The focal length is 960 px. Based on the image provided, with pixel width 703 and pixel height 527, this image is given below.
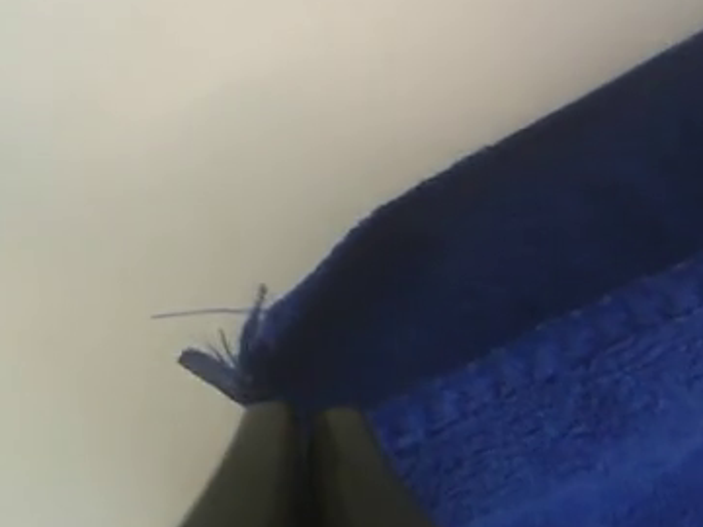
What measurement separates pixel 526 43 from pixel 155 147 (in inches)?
3.89

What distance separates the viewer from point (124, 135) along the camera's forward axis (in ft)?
0.834

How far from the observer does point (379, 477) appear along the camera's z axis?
9.8 cm

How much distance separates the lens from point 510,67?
0.239 metres

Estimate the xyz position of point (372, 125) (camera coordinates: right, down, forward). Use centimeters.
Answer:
(0.5, -3.5, 24.2)

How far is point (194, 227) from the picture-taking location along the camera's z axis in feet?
0.804

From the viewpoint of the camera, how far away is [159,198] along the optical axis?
0.815 feet

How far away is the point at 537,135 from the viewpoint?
0.235 metres

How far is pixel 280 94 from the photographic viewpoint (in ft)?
0.815

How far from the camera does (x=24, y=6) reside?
0.269m

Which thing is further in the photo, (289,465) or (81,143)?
(81,143)

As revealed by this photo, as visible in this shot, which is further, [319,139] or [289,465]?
[319,139]

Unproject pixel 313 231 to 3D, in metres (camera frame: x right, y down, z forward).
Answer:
(-0.009, -0.008, 0.239)

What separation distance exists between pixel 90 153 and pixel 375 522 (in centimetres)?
18.8

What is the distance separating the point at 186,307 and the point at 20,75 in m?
0.085

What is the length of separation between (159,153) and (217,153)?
0.016 meters

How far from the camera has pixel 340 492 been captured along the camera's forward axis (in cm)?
9.5

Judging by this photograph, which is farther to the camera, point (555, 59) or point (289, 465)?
point (555, 59)

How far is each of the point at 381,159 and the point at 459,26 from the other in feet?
0.129

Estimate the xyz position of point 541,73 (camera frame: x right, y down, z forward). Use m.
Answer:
(0.046, -0.047, 0.237)

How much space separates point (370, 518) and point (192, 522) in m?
0.016
